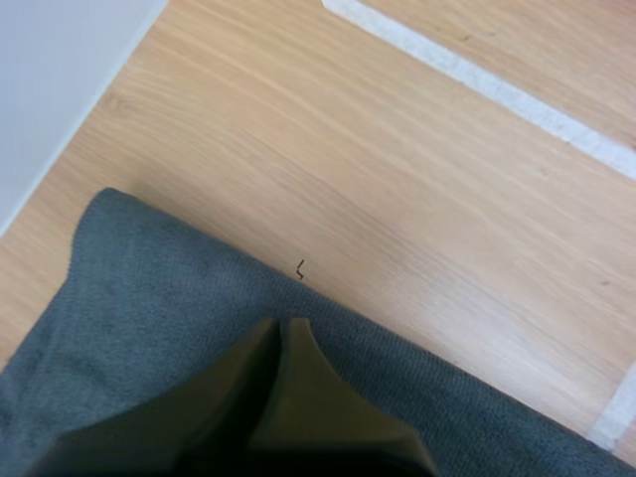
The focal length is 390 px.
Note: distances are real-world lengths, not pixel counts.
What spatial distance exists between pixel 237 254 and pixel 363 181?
0.071m

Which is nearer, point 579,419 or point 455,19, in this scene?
point 579,419

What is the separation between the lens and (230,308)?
182 mm

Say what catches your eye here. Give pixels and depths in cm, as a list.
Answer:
- towel (149, 287): 18.8 cm

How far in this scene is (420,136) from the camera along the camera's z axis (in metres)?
0.192

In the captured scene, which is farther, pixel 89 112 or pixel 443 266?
pixel 89 112

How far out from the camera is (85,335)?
195mm

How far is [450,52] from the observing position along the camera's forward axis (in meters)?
0.194

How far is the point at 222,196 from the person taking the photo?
19.9 centimetres

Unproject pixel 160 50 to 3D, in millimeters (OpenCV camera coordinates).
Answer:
(-90, -102, 210)

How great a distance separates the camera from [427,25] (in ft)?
0.646

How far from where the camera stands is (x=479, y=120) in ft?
0.622

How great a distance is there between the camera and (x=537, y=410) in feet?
0.570

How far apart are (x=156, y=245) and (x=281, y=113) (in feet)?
0.298

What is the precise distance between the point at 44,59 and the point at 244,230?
142 millimetres

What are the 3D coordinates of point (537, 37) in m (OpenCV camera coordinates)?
(0.106, -0.099, 0.191)

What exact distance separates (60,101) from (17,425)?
167 mm
